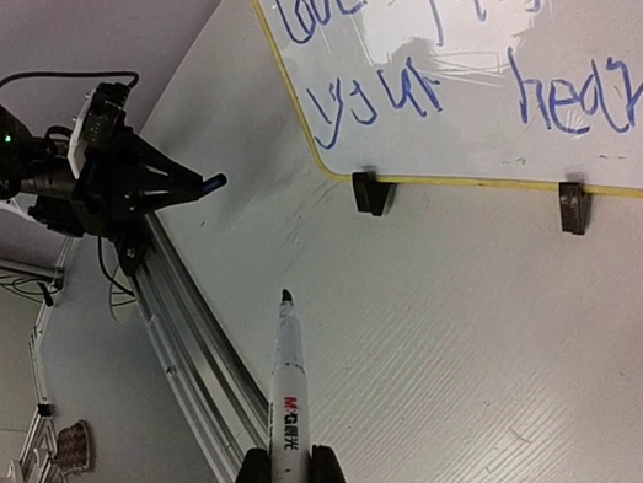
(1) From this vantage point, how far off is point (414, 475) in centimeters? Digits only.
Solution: 26.9
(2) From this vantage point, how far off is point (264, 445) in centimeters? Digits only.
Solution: 34.6
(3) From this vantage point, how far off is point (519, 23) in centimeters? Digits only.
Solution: 19.0
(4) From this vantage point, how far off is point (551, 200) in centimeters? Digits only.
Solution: 25.8
